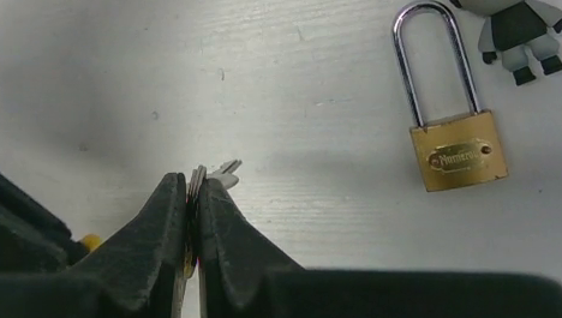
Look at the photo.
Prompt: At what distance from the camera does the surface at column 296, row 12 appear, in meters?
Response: 0.222 m.

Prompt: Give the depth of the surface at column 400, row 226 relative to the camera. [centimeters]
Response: 23.3 cm.

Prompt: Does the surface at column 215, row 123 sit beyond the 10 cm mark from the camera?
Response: Yep.

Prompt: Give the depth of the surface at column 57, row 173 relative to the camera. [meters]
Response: 0.259 m.

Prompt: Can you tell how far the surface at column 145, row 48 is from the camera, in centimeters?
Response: 23.7 cm.

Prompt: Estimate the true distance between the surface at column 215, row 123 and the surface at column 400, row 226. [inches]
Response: 3.6 in.

